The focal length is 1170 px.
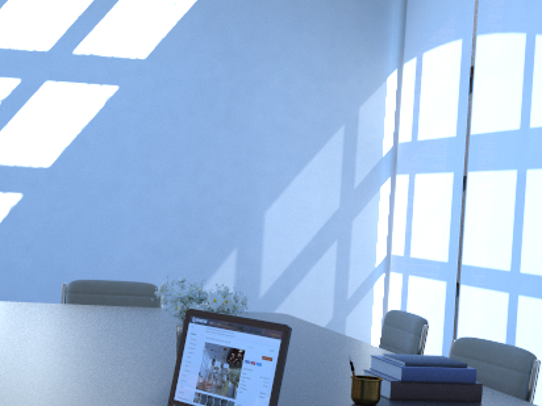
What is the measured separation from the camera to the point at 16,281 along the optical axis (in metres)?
8.56

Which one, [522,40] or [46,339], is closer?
[46,339]

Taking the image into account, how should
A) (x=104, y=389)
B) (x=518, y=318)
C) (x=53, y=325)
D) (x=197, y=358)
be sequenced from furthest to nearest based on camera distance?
1. (x=518, y=318)
2. (x=53, y=325)
3. (x=104, y=389)
4. (x=197, y=358)

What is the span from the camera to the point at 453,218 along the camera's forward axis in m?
8.17

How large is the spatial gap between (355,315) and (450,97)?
6.40 ft

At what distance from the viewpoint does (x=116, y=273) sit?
8.76m

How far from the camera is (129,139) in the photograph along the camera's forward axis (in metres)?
8.77

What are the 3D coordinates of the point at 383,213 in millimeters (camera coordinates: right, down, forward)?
(876, 86, 9318)

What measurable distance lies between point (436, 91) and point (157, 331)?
4240 mm

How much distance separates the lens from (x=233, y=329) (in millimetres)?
2847

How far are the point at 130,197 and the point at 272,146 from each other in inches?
46.4

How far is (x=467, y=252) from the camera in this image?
7.91 metres

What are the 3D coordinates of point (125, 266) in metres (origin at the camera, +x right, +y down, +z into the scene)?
(-1.10, 0.48, 8.78)

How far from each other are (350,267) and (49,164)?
2.49m

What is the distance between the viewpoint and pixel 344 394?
11.6 ft

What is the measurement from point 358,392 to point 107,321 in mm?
2107

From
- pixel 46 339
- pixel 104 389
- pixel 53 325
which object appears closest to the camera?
pixel 104 389

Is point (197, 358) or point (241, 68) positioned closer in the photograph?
point (197, 358)

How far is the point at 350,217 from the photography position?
30.3 feet

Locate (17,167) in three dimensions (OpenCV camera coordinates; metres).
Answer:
(-1.88, -0.27, 8.56)

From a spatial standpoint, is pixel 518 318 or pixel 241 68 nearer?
pixel 518 318

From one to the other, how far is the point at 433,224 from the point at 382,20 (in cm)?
180

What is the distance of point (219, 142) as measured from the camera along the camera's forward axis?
8.96 metres
